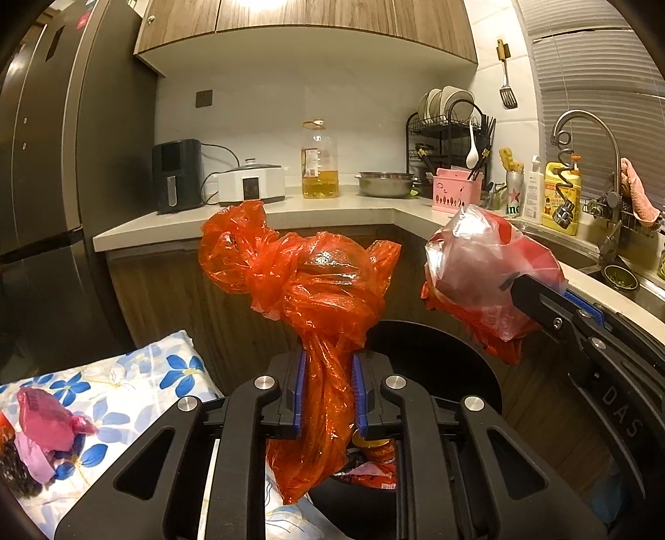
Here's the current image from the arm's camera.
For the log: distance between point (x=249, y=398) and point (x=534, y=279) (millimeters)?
Around 132 millimeters.
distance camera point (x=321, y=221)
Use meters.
Estimated at 0.700 meters.
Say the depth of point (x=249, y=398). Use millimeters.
68 millimeters, roughly.
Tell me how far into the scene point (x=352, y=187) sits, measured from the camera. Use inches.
That's 48.7 inches.
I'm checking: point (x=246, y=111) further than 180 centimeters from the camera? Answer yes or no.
No
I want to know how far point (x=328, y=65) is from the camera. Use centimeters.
97.8 centimeters, roughly.
